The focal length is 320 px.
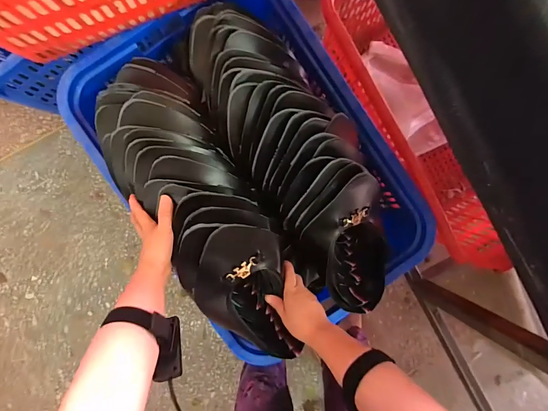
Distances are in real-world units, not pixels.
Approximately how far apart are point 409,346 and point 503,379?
309 millimetres

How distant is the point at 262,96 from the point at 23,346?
0.996 metres

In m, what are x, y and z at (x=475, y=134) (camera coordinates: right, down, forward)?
(0.208, -0.074, 0.337)

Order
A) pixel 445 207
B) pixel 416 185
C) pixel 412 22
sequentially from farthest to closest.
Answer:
pixel 445 207 → pixel 416 185 → pixel 412 22

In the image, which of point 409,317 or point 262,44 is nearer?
point 262,44

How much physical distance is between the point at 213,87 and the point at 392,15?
268mm

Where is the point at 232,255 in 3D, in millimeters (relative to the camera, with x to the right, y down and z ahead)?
(-58, 69, 450)

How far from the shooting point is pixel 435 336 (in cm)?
96.0

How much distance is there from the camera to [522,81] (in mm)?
269

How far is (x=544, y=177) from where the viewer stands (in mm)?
292

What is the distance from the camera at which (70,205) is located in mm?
892

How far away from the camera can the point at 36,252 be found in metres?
0.896

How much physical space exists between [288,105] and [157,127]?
0.655ft

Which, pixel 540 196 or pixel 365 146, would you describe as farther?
pixel 365 146

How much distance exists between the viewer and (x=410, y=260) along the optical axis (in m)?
0.628

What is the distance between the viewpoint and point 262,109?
1.523 ft

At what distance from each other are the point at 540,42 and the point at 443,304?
67.4 cm

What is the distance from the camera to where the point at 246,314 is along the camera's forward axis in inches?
20.44

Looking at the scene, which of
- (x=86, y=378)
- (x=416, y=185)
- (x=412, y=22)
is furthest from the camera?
(x=416, y=185)

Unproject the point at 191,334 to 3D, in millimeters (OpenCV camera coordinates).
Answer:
(-236, 370, 930)

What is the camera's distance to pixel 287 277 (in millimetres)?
502

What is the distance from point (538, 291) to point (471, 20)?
30.0 cm

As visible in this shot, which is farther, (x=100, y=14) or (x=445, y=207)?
(x=445, y=207)
